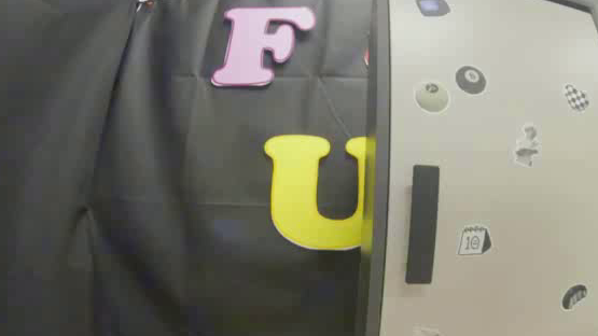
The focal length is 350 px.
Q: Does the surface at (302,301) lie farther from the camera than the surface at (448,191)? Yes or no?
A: Yes
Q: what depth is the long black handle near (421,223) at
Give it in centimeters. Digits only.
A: 36.0
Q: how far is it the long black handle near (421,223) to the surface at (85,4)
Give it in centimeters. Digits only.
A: 106.4
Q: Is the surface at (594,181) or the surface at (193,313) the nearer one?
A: surface at (594,181)
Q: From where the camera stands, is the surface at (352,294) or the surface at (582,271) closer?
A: surface at (582,271)
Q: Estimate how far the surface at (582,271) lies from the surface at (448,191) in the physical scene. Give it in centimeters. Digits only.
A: 25.5
